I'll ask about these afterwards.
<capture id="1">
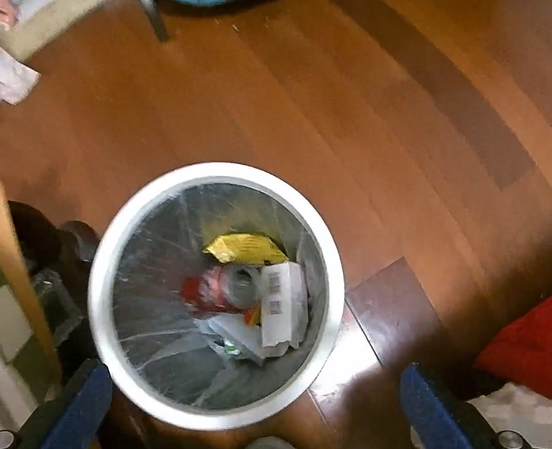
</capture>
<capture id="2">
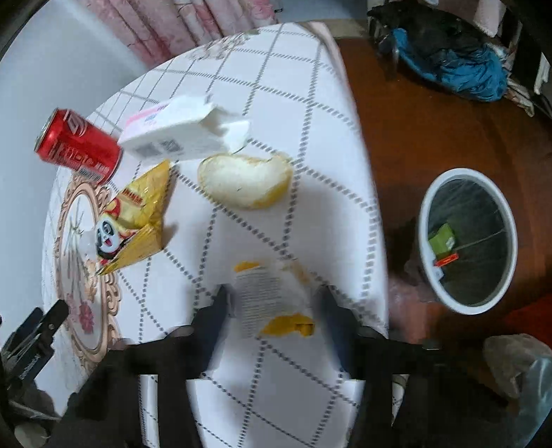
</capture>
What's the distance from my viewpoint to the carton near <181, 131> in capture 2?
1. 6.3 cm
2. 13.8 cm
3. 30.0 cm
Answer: 2
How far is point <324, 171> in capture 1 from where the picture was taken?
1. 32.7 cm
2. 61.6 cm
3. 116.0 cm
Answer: 2
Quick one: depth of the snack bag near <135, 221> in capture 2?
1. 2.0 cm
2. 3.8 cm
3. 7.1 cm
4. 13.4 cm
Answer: 4
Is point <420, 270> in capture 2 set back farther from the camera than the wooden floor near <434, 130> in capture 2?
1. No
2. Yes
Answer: 1
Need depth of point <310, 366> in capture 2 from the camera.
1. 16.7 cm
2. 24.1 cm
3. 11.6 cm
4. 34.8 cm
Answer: 3
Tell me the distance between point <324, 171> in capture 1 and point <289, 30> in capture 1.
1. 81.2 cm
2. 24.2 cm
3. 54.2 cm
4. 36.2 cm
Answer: 4
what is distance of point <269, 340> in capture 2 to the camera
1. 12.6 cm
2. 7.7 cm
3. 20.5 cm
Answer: 1
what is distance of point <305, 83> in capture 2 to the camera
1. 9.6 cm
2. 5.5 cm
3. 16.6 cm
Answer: 3
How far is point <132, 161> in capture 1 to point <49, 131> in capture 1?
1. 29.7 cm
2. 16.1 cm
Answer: 1
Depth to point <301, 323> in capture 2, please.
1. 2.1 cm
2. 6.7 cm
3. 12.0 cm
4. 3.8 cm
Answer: 3
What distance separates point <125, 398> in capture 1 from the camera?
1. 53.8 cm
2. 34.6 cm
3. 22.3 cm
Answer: 1
